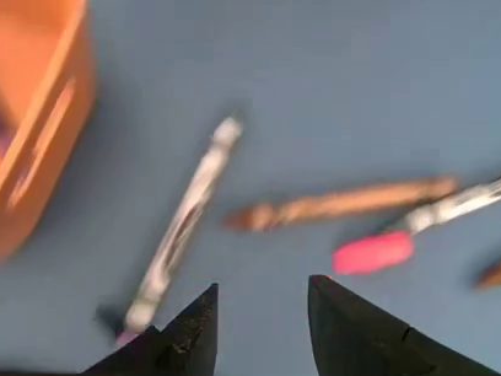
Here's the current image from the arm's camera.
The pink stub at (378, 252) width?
0.013 metres
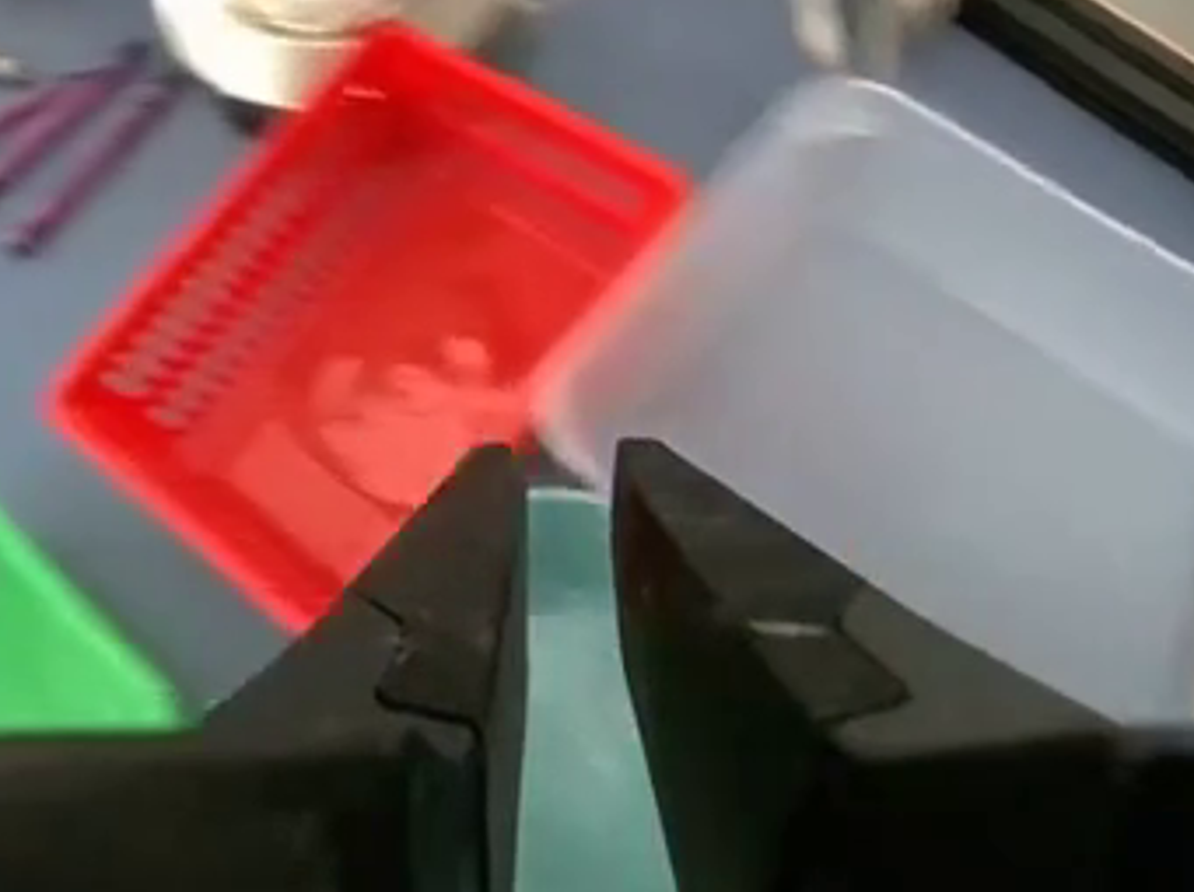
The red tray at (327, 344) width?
0.151 metres
